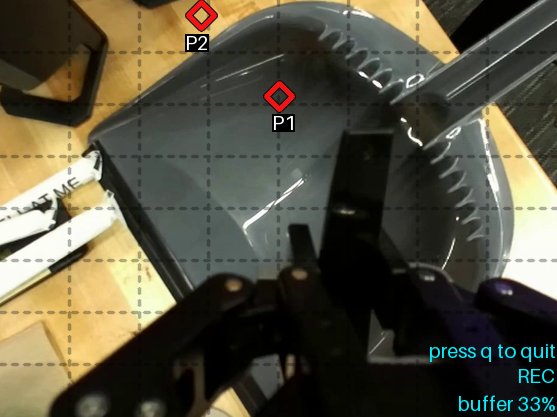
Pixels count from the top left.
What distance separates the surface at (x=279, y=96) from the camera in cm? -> Somewhere near 30.3 centimeters.
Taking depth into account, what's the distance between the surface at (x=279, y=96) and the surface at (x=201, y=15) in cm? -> I'd say 8.6 centimeters.
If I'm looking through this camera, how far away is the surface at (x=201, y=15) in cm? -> 31.8 centimeters.
